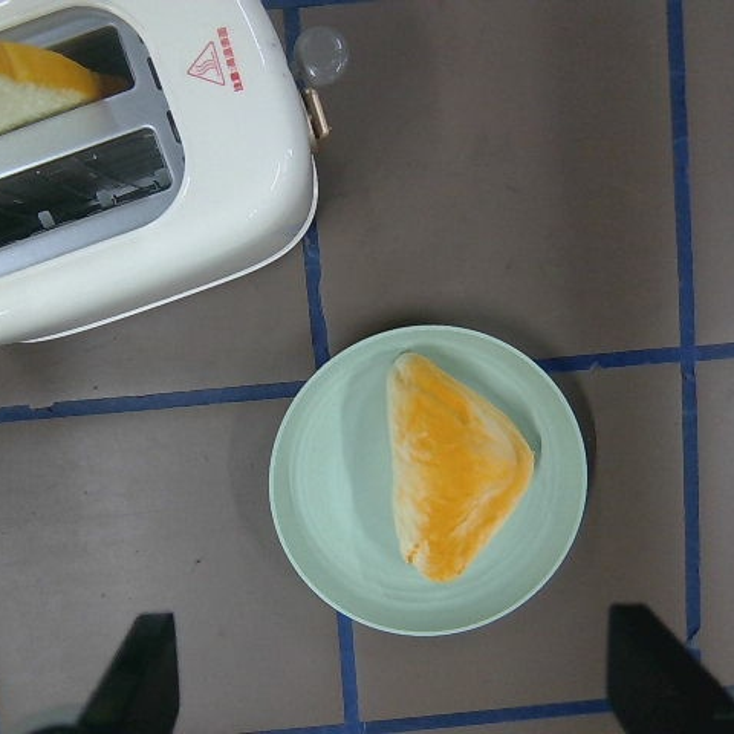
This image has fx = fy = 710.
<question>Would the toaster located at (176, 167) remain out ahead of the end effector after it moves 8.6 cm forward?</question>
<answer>yes</answer>
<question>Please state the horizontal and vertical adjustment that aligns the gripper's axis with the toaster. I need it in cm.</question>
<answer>7.7 cm left and 12.8 cm up</answer>
